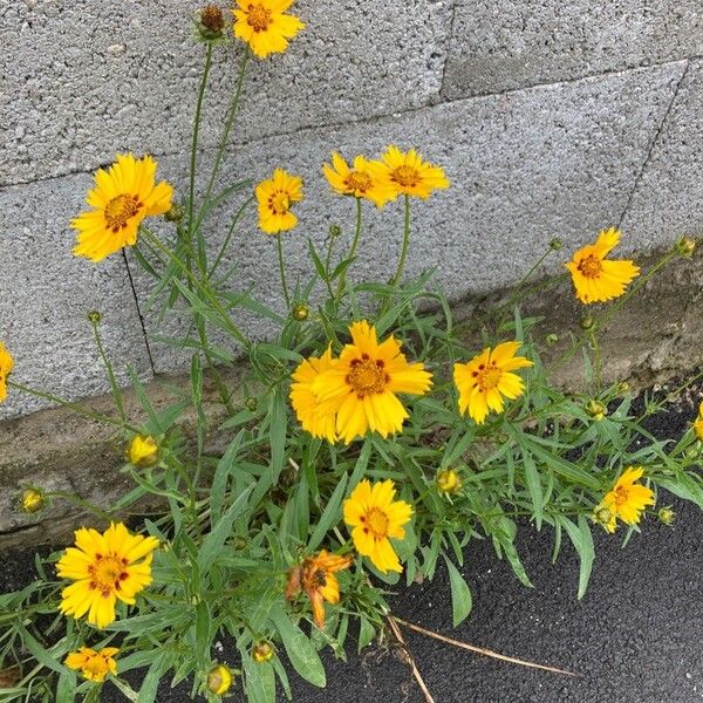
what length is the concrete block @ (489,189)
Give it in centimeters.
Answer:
35.8
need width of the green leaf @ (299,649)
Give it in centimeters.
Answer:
1.4
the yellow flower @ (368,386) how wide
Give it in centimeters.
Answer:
5.4
